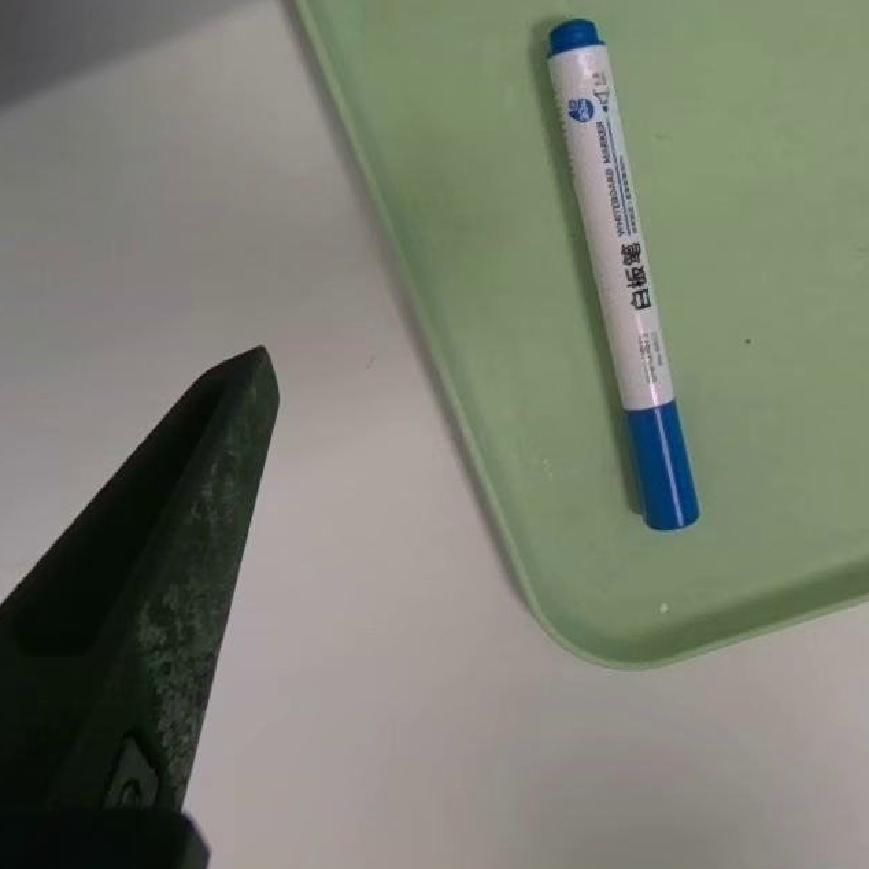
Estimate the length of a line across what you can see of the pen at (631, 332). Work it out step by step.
True size ≈ 14.4 cm
Edge pixels: (570, 21), (671, 529)
Apparent size = sqrt((671 - 570)^2 + (529 - 21)^2) = 518 px
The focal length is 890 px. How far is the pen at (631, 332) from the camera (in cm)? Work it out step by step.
Distance = focal length * true size / apparent size = 890 * 14.4 / 518 = 24.7 cm
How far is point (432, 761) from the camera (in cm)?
29.8
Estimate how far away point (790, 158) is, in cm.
25.2
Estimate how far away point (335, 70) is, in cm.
24.8
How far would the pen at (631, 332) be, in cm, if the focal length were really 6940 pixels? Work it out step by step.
Distance = focal length * true size / apparent size = 6940 * 14.4 / 518 = 192.9 cm
